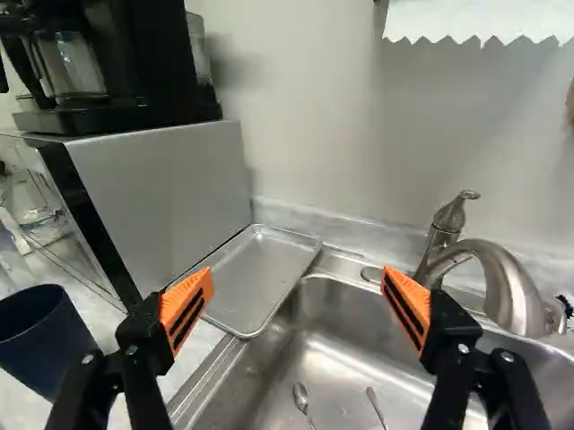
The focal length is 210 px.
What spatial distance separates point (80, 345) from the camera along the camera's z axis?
256 millimetres

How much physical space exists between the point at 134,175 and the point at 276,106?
1.178 feet

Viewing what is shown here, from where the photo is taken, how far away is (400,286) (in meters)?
0.147

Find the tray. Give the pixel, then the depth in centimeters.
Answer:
[256, 278], 49.4 centimeters

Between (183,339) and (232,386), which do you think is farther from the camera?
(232,386)

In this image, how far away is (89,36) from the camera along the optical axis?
0.333 metres

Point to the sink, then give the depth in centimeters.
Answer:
(336,358), 52.4 centimeters

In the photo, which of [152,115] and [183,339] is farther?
[152,115]

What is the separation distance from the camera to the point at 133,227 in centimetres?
35.1

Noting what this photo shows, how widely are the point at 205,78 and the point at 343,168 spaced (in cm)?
36.9

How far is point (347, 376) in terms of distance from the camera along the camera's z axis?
0.496 m

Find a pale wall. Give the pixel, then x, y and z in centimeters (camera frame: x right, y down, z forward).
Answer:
(305,116), at (2.4, -26.1, 51.0)

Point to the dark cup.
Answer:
(43, 342)

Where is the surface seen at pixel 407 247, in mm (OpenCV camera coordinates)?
(274, 55, 519)

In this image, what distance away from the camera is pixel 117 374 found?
9.8 cm

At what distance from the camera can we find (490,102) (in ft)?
1.186

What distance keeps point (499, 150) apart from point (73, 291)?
0.917 metres

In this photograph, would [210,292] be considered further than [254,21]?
No

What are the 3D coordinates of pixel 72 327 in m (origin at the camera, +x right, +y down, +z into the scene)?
(-0.268, 0.123, 0.247)

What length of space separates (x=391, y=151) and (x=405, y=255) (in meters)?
0.253

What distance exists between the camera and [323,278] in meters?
0.504
